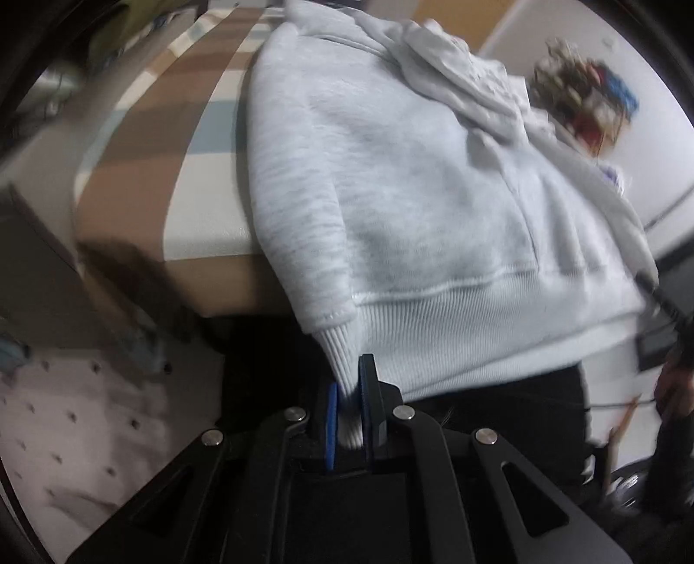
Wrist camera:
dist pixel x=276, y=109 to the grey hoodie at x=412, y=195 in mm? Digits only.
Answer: 88
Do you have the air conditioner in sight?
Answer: no
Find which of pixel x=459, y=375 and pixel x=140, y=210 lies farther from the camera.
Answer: pixel x=459, y=375
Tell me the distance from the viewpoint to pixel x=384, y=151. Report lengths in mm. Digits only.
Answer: 137
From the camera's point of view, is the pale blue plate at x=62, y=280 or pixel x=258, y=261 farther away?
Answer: pale blue plate not found
